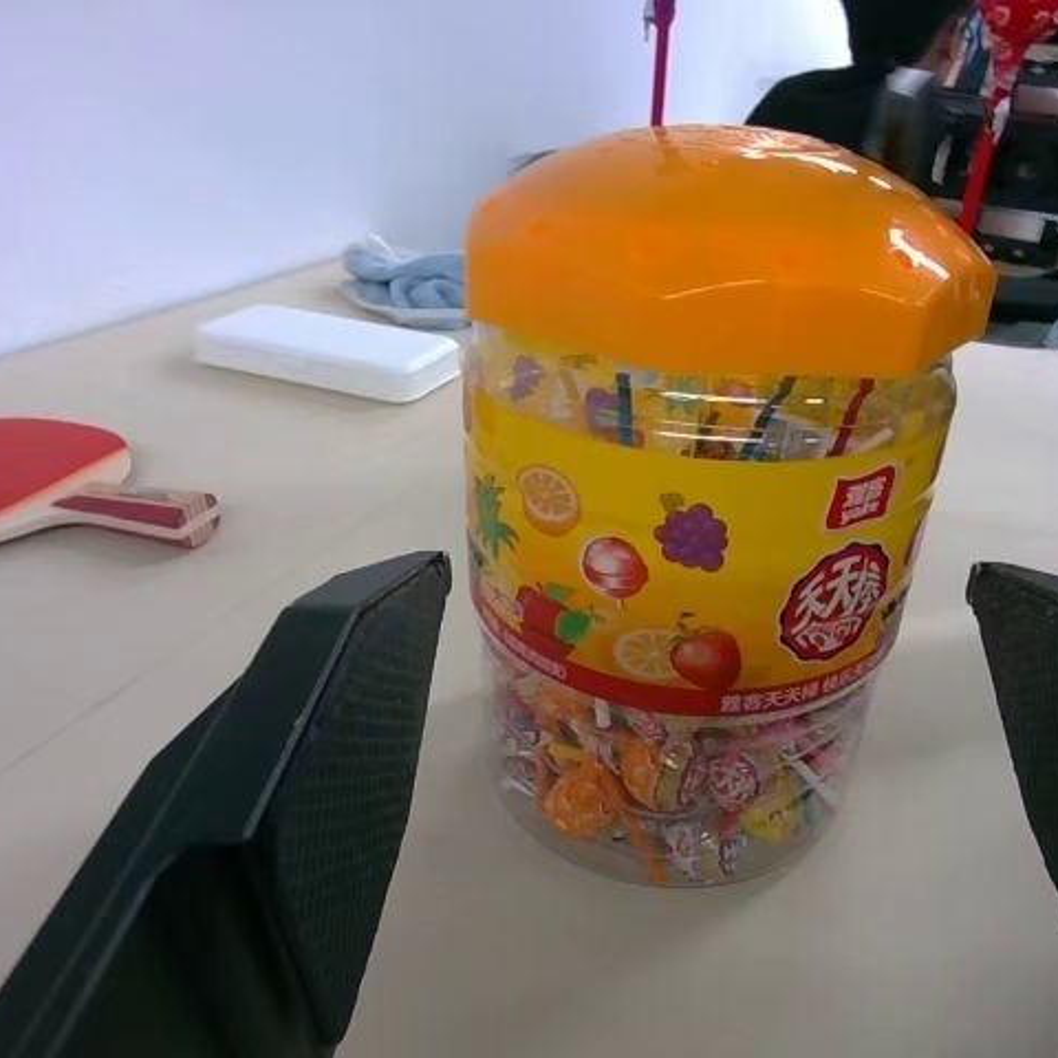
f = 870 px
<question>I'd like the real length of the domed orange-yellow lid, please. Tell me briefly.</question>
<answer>11.3 cm, roughly.</answer>
